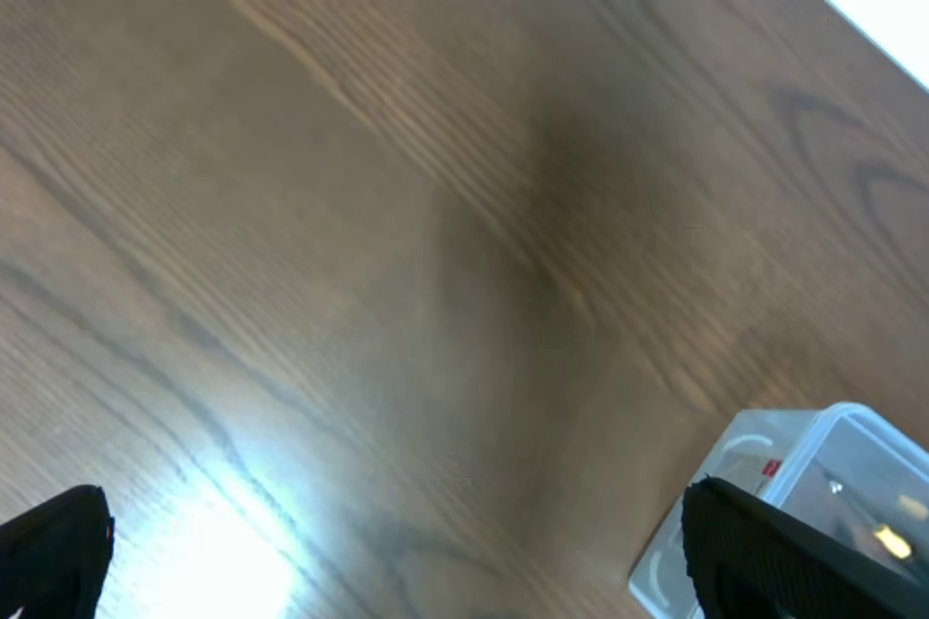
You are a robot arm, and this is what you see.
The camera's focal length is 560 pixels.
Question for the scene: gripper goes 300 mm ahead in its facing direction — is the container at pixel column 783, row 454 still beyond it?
No.
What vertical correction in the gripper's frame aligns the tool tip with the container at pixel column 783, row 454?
Down by 151 mm.
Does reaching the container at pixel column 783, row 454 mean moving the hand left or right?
Right.
